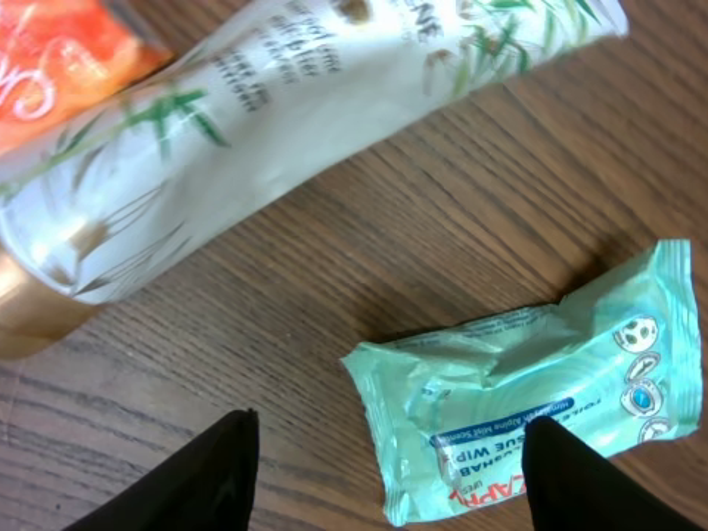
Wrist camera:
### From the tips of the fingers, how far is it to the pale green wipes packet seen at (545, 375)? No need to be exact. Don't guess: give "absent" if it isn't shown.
9 cm

